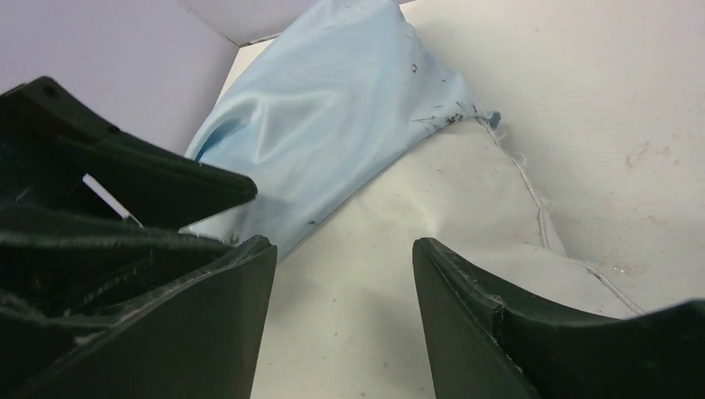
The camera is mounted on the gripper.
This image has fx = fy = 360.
The segment joining pixel <31, 226> and the pillowcase near <332, 109> has a length of 6.7 in.
The camera sees the pillow near <433, 191> at a depth of 7.7 in.
The pillowcase near <332, 109> lies at roughly 9.6 in from the camera.
From the pillow near <433, 191> to pixel <67, 193> it is 7.5 in.
